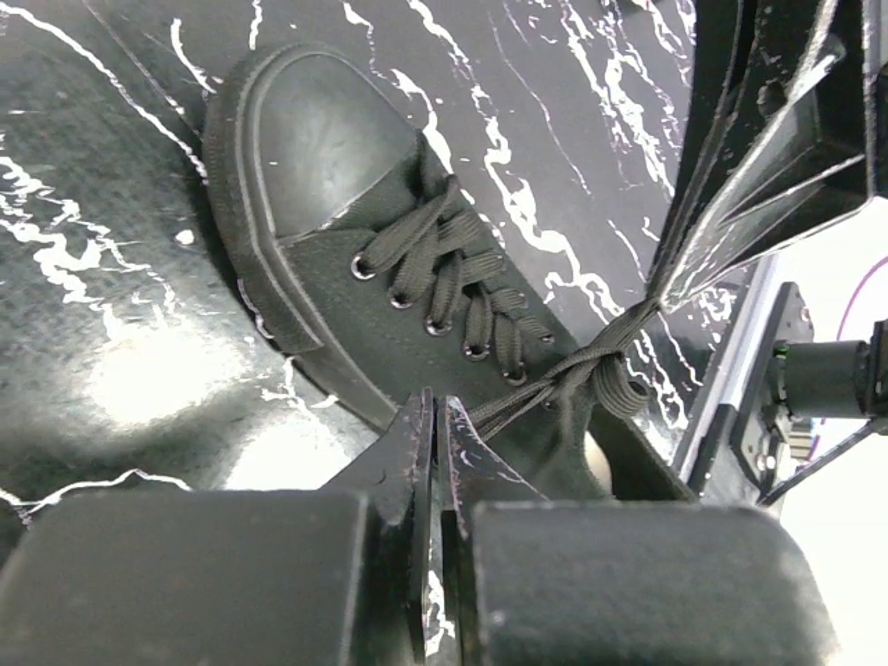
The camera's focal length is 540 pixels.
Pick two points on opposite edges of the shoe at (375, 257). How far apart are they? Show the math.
True size ≈ 22.8 cm
Endpoints: (207, 122), (671, 495)
Apparent size = √((671 − 207)² + (495 − 122)²) = 595 px
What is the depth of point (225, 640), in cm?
3.0
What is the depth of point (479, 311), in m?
0.187
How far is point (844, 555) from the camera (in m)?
0.547
